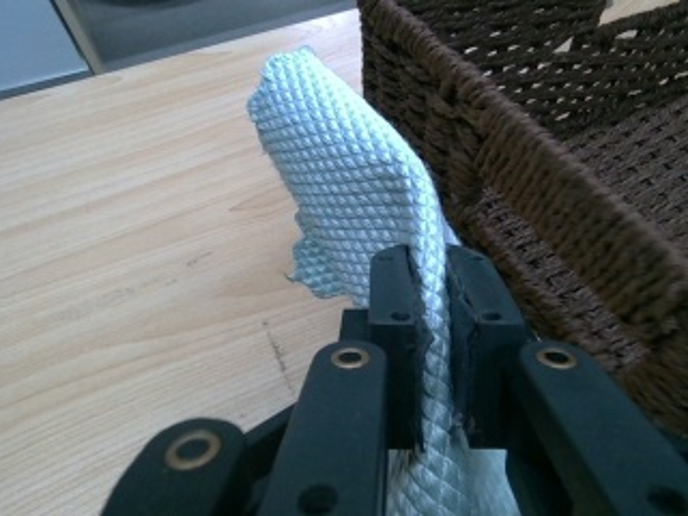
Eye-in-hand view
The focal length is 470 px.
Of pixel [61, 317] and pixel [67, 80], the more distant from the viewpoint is pixel [67, 80].
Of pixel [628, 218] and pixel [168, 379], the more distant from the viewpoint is pixel [168, 379].
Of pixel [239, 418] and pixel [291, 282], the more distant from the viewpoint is pixel [291, 282].
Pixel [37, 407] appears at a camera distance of 21.7 cm.
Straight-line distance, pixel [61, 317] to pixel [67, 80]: 133.9 cm.
